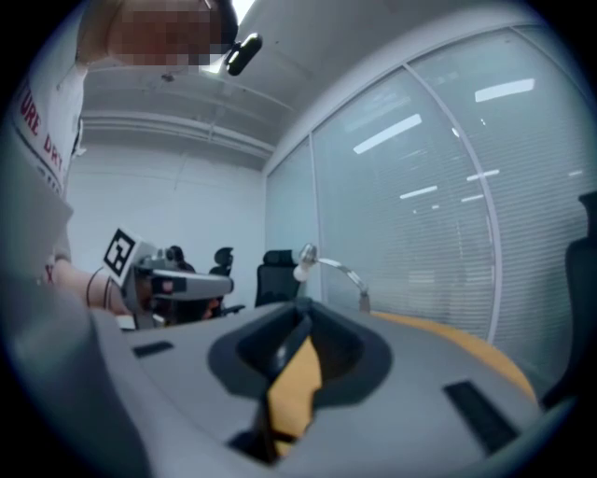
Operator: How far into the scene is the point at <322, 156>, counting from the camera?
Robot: 1.19m
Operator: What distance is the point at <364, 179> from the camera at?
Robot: 0.85m
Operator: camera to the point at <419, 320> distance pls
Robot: 0.50m
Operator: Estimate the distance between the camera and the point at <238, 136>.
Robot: 1.72m
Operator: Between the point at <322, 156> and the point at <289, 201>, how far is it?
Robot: 0.61m
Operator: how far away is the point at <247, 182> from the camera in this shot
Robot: 2.23m
